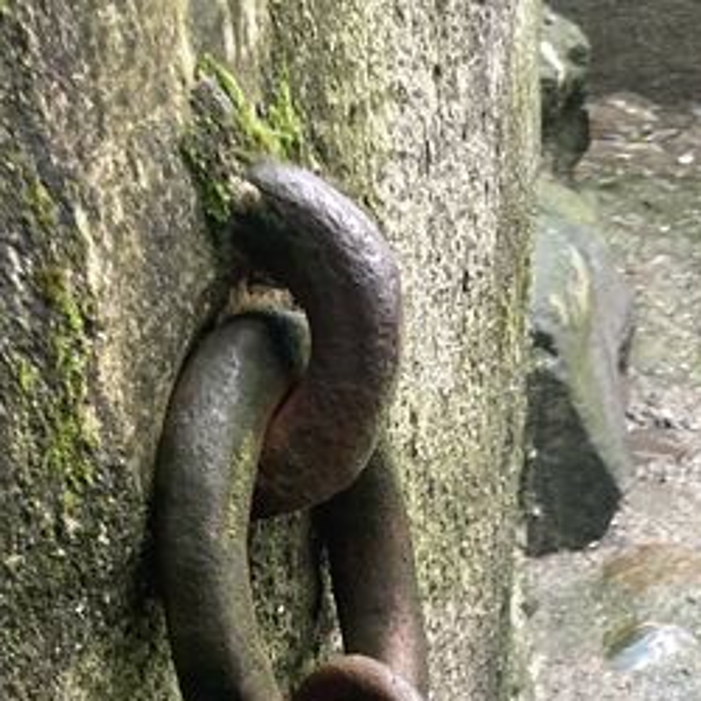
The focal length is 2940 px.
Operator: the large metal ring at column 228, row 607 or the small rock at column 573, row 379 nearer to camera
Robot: Depth-wise, of the large metal ring at column 228, row 607 and the small rock at column 573, row 379, the nearer is the large metal ring.
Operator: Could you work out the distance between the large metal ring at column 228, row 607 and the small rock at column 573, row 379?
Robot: In the real scene, the large metal ring at column 228, row 607 and the small rock at column 573, row 379 are separated by 23 inches, point to point.
